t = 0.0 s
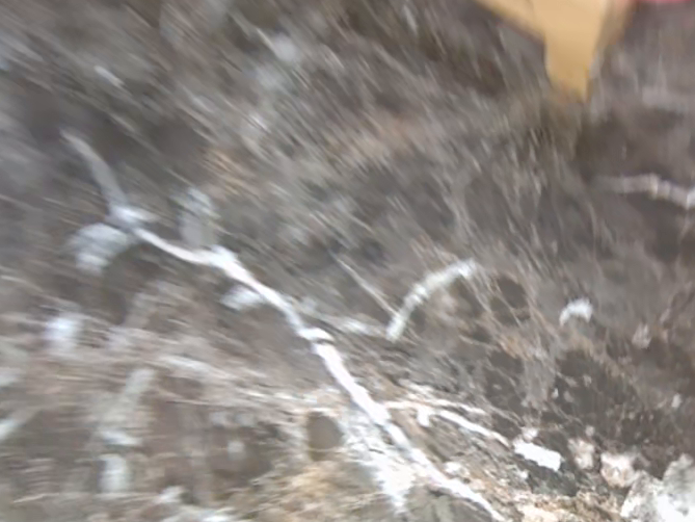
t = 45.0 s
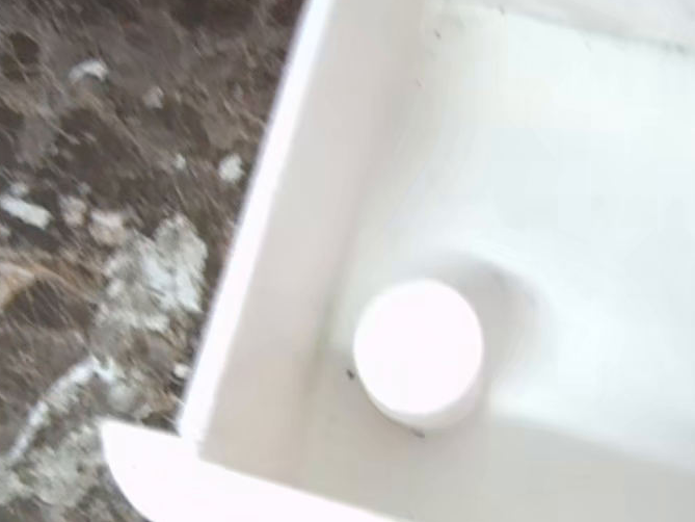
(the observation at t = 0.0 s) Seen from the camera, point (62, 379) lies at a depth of 29.7 centimetres.
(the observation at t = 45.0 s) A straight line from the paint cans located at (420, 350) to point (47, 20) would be 19.0 centimetres long.
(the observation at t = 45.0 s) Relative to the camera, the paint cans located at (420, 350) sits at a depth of 17.4 centimetres.
